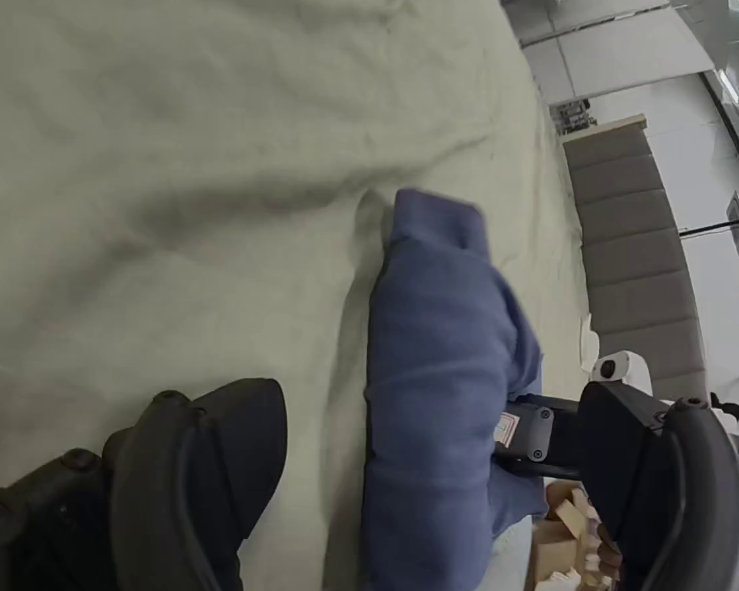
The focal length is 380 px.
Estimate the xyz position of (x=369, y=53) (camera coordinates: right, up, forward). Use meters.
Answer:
(-0.004, 0.135, 0.182)

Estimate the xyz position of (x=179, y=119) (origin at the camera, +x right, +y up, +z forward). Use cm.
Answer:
(-5.8, 4.8, 9.4)

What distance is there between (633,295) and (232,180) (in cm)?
120.8

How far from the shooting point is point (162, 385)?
8.8 cm

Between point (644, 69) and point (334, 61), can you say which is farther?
point (644, 69)

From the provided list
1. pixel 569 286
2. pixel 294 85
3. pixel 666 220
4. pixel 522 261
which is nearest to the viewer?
pixel 294 85

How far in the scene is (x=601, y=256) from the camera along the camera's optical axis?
1063mm

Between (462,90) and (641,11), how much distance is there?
3751 millimetres

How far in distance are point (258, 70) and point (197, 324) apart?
9.1 cm

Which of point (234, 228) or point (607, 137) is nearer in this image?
point (234, 228)

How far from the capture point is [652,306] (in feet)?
3.027

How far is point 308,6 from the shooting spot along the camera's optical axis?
0.140m

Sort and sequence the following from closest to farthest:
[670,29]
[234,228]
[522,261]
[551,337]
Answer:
[234,228] → [522,261] → [551,337] → [670,29]

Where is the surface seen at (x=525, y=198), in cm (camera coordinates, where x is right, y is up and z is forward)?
(21.4, 13.1, 47.3)

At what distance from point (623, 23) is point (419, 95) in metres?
3.708

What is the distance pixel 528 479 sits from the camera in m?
0.211

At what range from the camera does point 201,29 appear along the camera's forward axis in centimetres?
9.8

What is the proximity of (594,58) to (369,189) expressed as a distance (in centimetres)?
343.1

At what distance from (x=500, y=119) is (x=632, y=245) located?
2.943 feet

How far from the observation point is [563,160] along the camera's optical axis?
113.8 cm

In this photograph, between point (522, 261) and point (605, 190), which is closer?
point (522, 261)

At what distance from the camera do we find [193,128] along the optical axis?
0.099m

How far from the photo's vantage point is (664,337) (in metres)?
0.880
